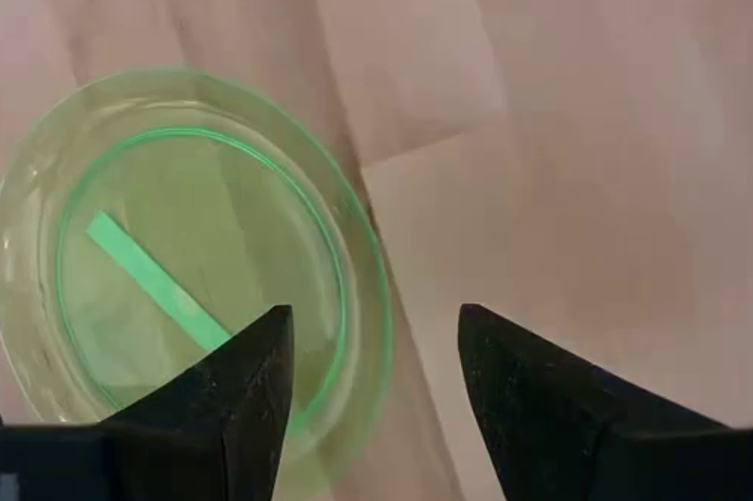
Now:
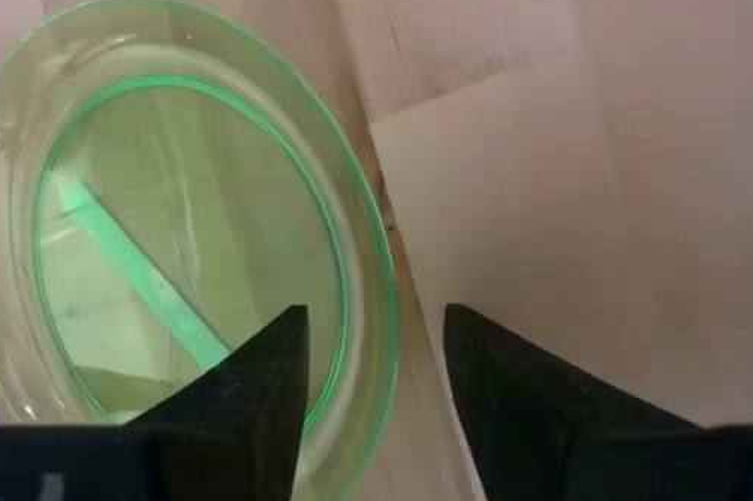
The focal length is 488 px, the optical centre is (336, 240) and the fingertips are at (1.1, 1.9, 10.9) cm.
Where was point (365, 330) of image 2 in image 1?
[362, 326]
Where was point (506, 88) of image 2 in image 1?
[462, 144]
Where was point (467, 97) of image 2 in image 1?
[434, 151]
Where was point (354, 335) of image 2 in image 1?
[353, 331]
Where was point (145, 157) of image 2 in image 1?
[167, 191]
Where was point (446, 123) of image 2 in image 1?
[420, 168]
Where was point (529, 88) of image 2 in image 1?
[477, 143]
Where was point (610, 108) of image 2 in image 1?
[534, 157]
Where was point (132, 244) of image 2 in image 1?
[154, 263]
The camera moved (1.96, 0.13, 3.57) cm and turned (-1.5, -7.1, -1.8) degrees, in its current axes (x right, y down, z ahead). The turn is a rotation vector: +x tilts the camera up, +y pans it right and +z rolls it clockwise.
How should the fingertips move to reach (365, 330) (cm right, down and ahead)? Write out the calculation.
Same point in image 1: (362, 326)
Lens distortion: small
Without the rotation = (362, 326) rotated by (1.5, 7.1, 1.8) degrees = (421, 316)
Shift in x = 421 - 365 = 56 px
Pixels from centre = 421 - 336 = 85 px
Depth = (focal length × move right - pixels from centre × move ahead) / shift = (488 × 1.96 - 85 × 3.57) / 56 = (956.48 - 303.45) / 56 = 653.03 / 56 = 11.7 cm
Right of the camera = (x - centre x) × depth / focal length = (365 - 336) × 11.7 / 488 = 0.7 cm
Down from the camera = (y - centre y) × depth / focal length = (330 - 240) × 11.7 / 488 = 2.2 cm
Offset = (right, down, depth) - fingertips = (0.7, 2.2, 11.7) - (1.1, 1.9, 10.9) = (-0.4, 0.3, 0.8) cm
Between the fingers? maybe
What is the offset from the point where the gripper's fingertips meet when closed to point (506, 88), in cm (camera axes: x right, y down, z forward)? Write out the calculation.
Same point in image 1: (462, 144)
Lens distortion: small
Without the rotation = (462, 144) rotated by (1.5, 7.1, 1.8) degrees = (533, 132)
Shift in y = 132 - 88 = 44 px
Pixels from centre = 132 - 240 = -108 px
Depth = (focal length × move down - pixels from centre × move ahead) / shift = (488 × 0.13 - (-108) × 3.57) / 44 = (63.44 - (-385.56)) / 44 = 449 / 44 = 10.2 cm
Right of the camera = (x - centre x) × depth / focal length = (506 - 336) × 10.2 / 488 = 3.6 cm
Down from the camera = (y - centre y) × depth / focal length = (88 - 240) × 10.2 / 488 = -3.2 cm
Offset = (right, down, depth) - fingertips = (3.6, -3.2, 10.2) - (1.1, 1.9, 10.9) = (2.5, -5.1, -0.7) cm
Between the fingers? no
